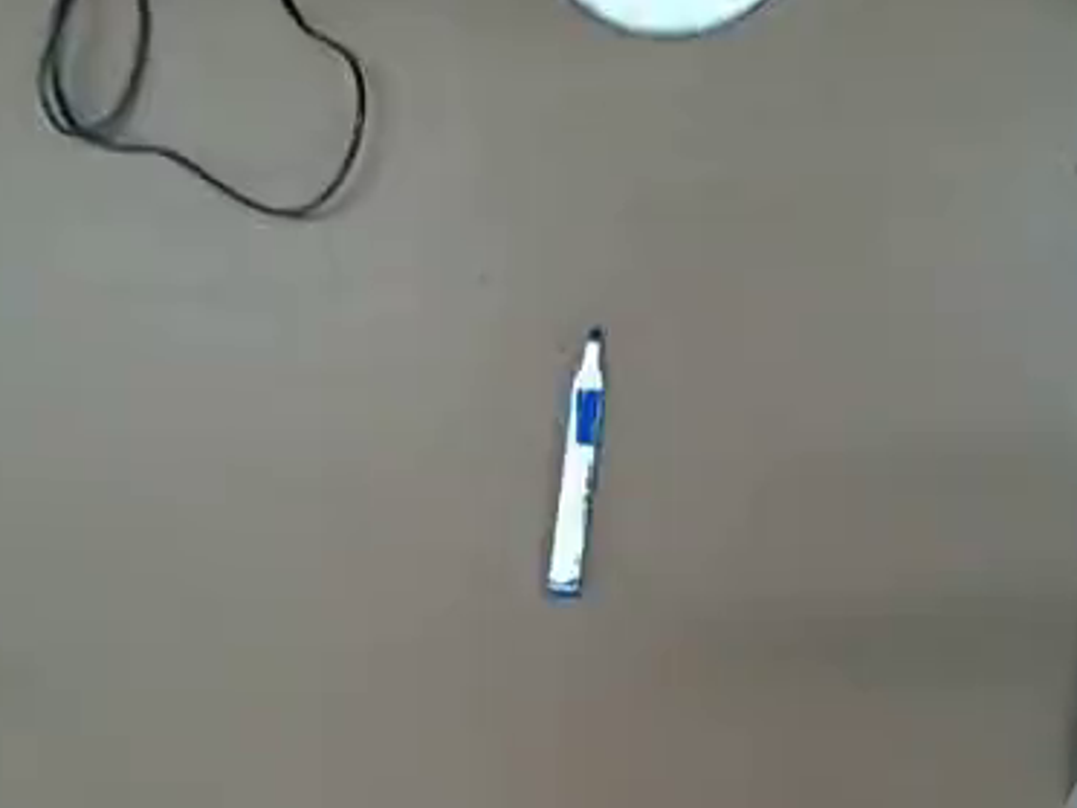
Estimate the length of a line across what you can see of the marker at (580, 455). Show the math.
True size ≈ 13.9 cm
Edge pixels: (563, 598), (596, 327)
Size in pixels = √((596 − 563)² + (598 − 327)²) = 273 px
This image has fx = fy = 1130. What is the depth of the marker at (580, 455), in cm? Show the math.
Depth = focal length × true size / size in pixels = 1130 × 13.9 / 273 = 57.5 cm
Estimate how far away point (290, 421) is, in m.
0.579
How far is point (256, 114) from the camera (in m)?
0.557
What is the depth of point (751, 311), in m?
0.562
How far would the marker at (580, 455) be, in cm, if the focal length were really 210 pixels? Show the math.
Depth = focal length × true size / size in pixels = 210 × 13.9 / 273 = 10.7 cm
